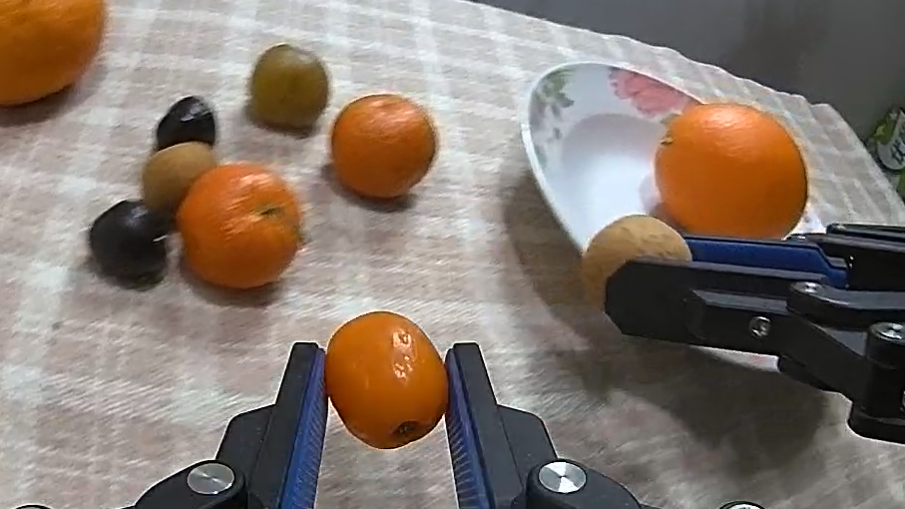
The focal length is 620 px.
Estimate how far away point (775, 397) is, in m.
0.210
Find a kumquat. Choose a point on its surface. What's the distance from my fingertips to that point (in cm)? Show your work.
Where the fingertips would meet: pixel (385, 364), depth: about 13.1 cm
Kumquat: pixel (387, 382), depth: about 10.9 cm
Ahead = object depth - fingertip depth = 10.9 - 13.1 = -2.2 cm
Right of the fingertips: about 0.0 cm
Down from the fingertips: about -0.2 cm
Straight-line distance = sqrt(ahead^2 + right^2 + down^2) = sqrt((-2.2)^2 + 0.0^2 + (-0.2)^2) = 2.2 cm
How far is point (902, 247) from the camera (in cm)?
12.8
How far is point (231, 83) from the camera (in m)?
0.252
